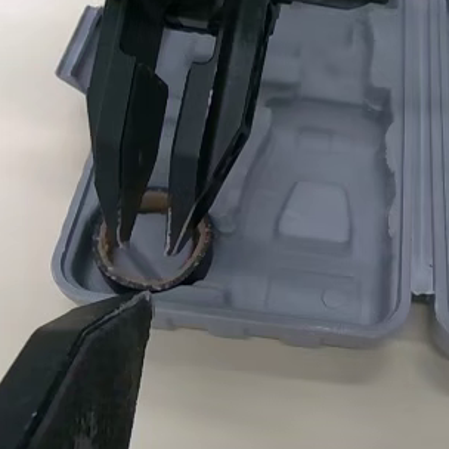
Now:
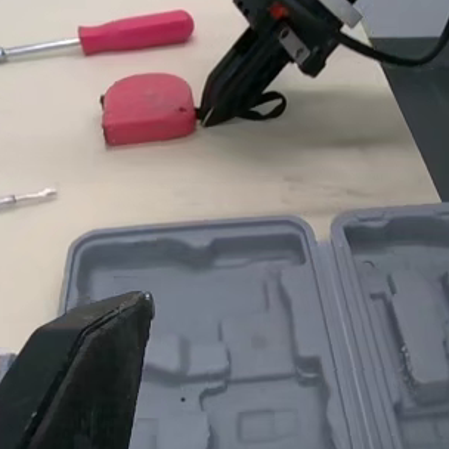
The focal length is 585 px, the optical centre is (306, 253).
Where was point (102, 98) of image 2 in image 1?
out of view
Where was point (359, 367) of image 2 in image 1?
[427, 106]
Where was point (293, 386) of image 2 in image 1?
[358, 115]
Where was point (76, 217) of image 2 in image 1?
out of view
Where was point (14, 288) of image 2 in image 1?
out of view
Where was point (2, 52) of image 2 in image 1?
out of view
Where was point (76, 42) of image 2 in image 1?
out of view
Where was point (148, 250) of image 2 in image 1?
out of view
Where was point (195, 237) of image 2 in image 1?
out of view
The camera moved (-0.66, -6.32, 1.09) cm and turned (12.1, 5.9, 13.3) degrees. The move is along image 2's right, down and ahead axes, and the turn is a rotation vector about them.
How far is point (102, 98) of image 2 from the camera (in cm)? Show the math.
Same point in image 1: out of view, so can't triangulate
Estimated depth ≈ 38.2 cm
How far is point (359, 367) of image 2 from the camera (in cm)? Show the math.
Same point in image 1: (427, 106)
Lens distortion: small
Corrected for the turn = (427, 106) rotated by (-12.1, -5.9, -13.3) degrees = (341, 217)
Shift in y = 217 - 367 = -150 px
Pixels from centre = 217 - 253 = -36 px
Depth = (focal length × move down - pixels from centre × move ahead) / shift = (585 × (-6.32) - (-36) × 1.09) / (-150) = (-3697.2 - (-39.24)) / (-150) = -3657.96 / (-150) = 24.4 cm
